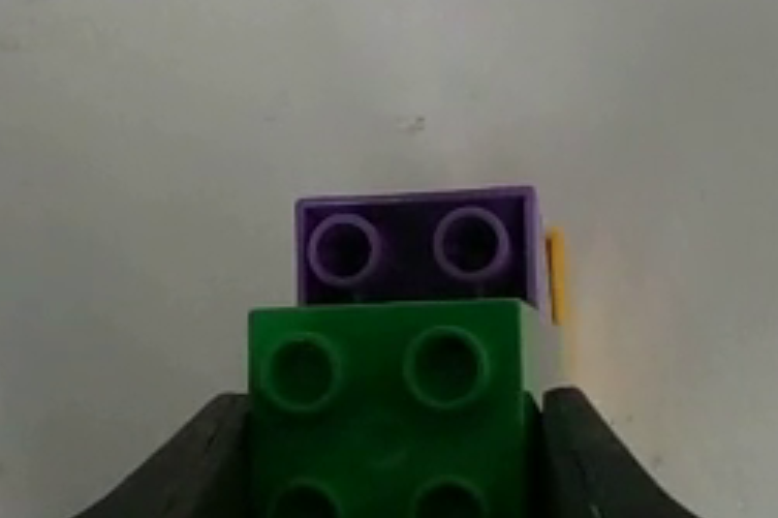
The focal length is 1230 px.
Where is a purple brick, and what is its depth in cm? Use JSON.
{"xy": [457, 243], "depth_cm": 16.1}
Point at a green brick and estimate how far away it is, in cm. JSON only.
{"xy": [389, 404], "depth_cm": 13.9}
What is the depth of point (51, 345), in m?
0.229
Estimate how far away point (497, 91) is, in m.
0.216
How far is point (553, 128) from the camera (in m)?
0.213
